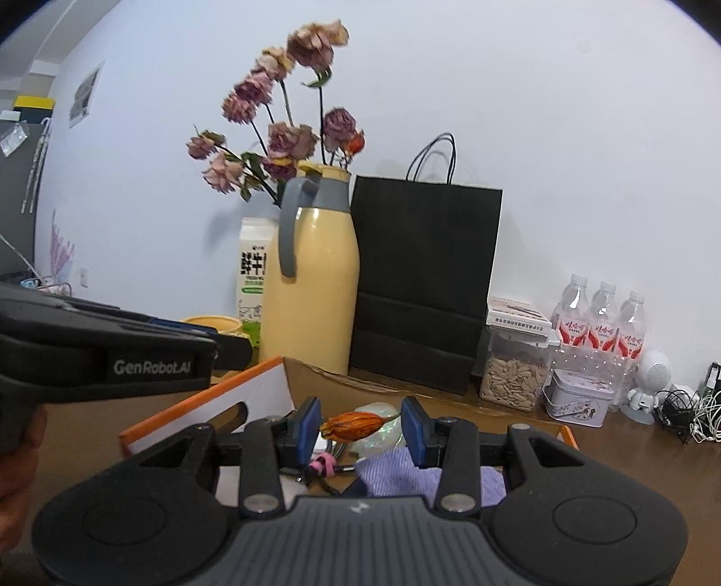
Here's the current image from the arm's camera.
closer one (the dried orange flower bud at (353, 425), the spot at (519, 87))	The dried orange flower bud at (353, 425)
which nearer the spot at (317, 481) vs the spot at (481, 77)	The spot at (317, 481)
the spot at (115, 303) distance to camera	104.9 cm
distance from camera to the spot at (157, 538)	4.0 cm
the spot at (304, 92) camera depth	63.6 cm
